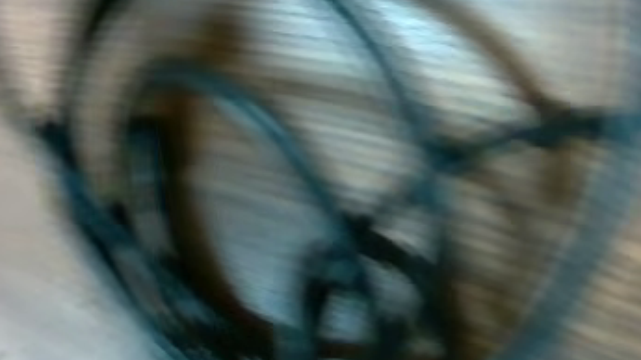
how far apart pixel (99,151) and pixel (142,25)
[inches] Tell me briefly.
The direct distance between pixel (99,151) and pixel (142,25) works out to 1.8 in.
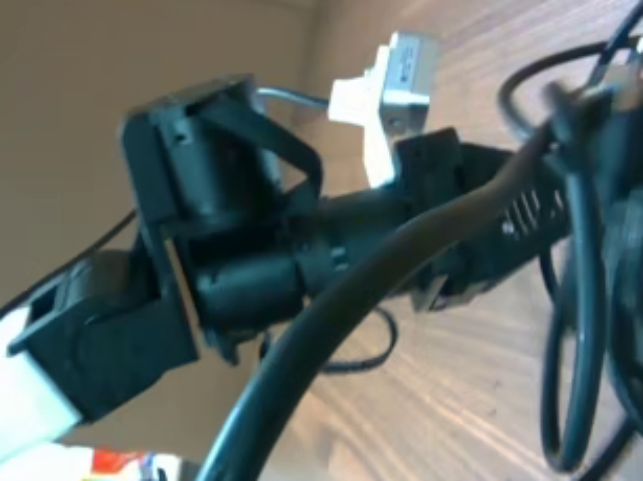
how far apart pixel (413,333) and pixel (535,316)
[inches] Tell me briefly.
The direct distance between pixel (413,333) and pixel (535,316) works out to 5.8 in.
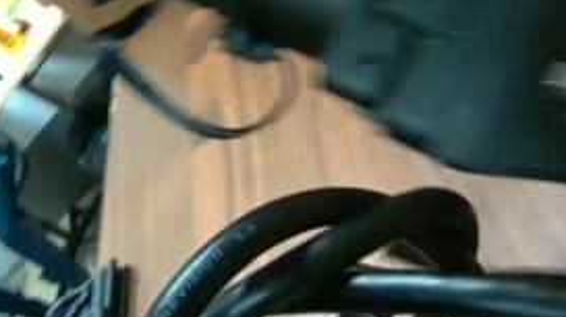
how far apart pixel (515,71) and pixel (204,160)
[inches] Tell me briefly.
The direct distance between pixel (515,71) and pixel (204,160) works out to 16.5 in.
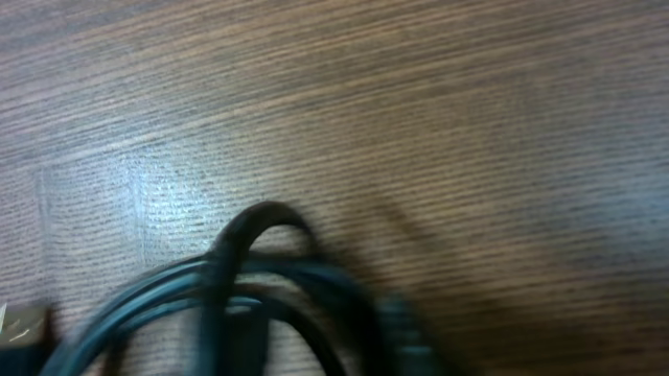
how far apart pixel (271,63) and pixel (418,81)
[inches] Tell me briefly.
The direct distance between pixel (271,63) and pixel (418,81) works out to 2.0 in.
